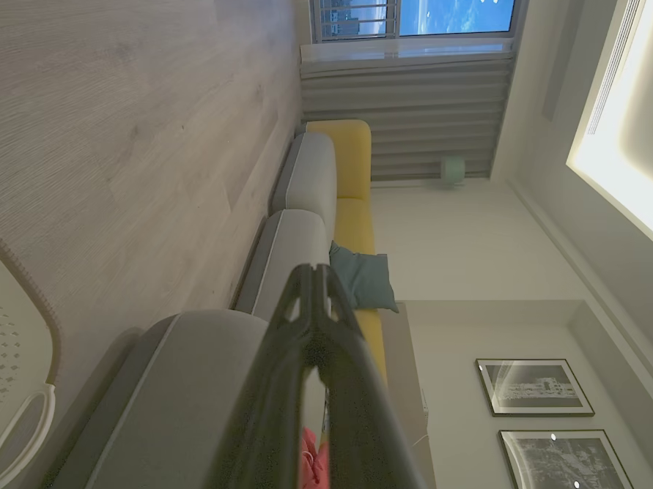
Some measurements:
Let me know the depth of pixel 502,373. Give it in meters. Just the number.
Answer: 2.581
What is the distance between the camera and pixel 573,192? Give it in meters. Just the number.
Answer: 3.253
Estimate the camera's range to pixel 186,367. Give it in meters. Just the number.
Answer: 0.645
At what distance from the camera does pixel 338,15 appear? Give it in meters. Just the number.
Answer: 3.372
Give the depth of pixel 34,143 relative to the camera. Give it in meters. Just the number.
Answer: 0.534
Estimate the camera's range to pixel 18,236. Give it in meters. Just the number.
Answer: 0.512
What distance is pixel 186,413 from the camera at? Give it in meters. Just the number.
Answer: 0.574
